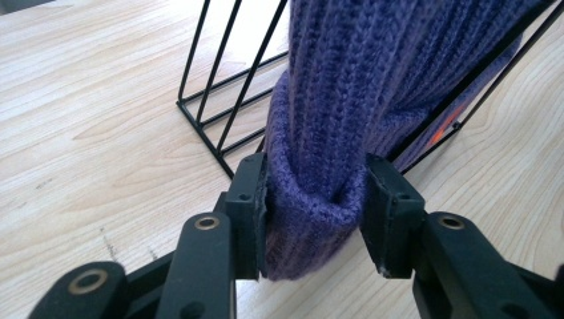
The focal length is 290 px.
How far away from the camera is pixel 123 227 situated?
0.191 meters

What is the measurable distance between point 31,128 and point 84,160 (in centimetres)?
5.6

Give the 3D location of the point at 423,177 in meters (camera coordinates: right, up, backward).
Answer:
(0.112, -0.014, -0.228)

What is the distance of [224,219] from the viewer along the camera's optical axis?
6.6 centimetres

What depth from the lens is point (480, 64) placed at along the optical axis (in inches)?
3.41

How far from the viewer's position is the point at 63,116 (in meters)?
0.230

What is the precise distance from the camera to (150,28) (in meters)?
0.289

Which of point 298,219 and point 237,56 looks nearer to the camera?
point 298,219

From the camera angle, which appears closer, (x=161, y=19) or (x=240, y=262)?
(x=240, y=262)

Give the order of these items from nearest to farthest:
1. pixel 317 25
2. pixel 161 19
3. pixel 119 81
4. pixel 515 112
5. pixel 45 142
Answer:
pixel 317 25 < pixel 45 142 < pixel 119 81 < pixel 515 112 < pixel 161 19

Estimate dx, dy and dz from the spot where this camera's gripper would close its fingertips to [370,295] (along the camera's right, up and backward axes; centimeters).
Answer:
(4.7, -8.1, -7.2)

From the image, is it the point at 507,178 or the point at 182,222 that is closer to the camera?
the point at 182,222

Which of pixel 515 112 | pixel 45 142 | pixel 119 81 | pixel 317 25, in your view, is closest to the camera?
pixel 317 25

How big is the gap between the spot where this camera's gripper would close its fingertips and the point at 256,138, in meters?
0.125

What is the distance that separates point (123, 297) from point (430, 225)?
64 mm

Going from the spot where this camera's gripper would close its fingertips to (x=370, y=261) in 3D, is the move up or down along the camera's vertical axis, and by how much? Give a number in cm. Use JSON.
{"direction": "down", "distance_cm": 6.2}

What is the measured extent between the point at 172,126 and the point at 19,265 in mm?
129

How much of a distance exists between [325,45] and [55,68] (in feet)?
0.957

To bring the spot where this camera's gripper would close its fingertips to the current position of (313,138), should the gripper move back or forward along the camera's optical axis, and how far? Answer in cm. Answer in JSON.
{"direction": "back", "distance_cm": 4.2}

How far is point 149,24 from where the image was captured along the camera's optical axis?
0.292 metres

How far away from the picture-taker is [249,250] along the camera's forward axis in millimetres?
71

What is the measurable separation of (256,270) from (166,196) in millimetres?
152

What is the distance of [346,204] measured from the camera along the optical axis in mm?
75

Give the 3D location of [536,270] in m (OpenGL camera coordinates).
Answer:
(0.177, -0.077, -0.200)

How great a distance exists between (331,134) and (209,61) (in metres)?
0.234

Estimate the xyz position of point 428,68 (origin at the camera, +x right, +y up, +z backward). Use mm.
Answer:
(39, 24, -77)

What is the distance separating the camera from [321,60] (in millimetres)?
63
